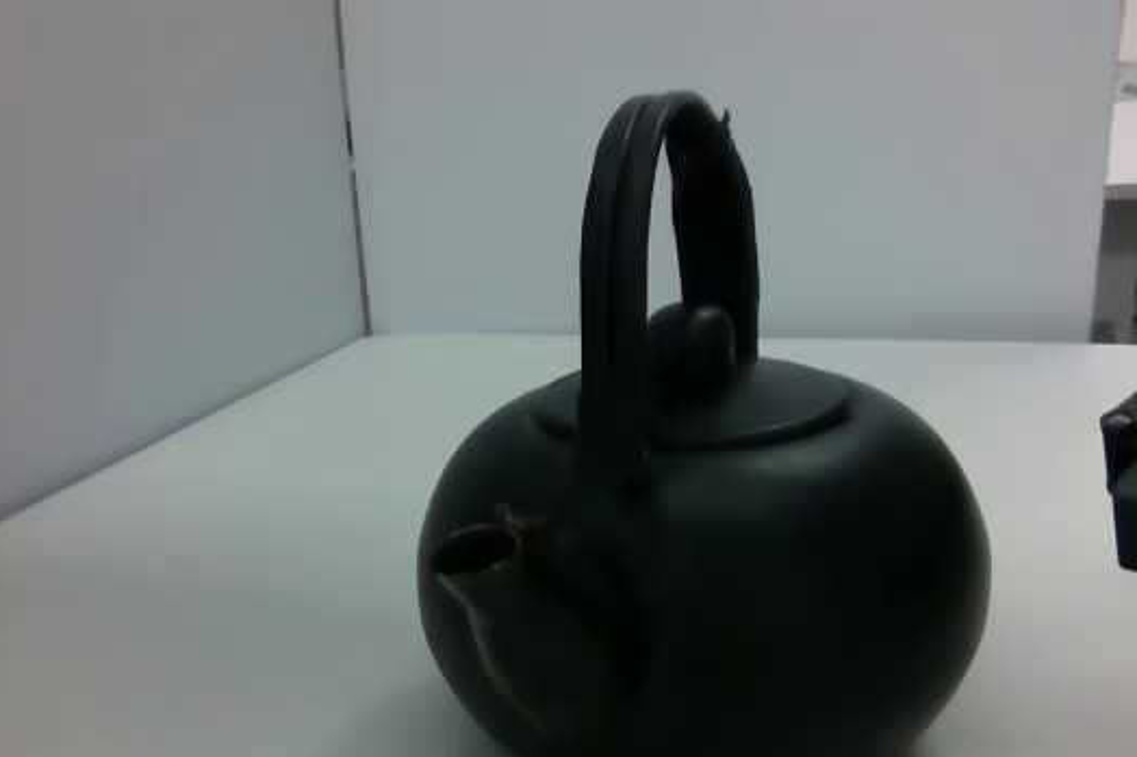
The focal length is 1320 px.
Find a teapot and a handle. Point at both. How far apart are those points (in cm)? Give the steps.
Teapot: pixel (706, 608), depth ≈ 26.6 cm
Handle: pixel (617, 261), depth ≈ 26.2 cm
Difference across the image ≈ 7.2 cm
Depth difference = 26.6 - 26.2 = 0.4 cm
Distance = √(difference across the image² + depth difference²) = √(7.2² + 0.4²) = 7.2 cm
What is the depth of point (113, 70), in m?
0.591
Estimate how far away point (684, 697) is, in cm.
27.0
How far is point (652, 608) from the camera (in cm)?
26.6
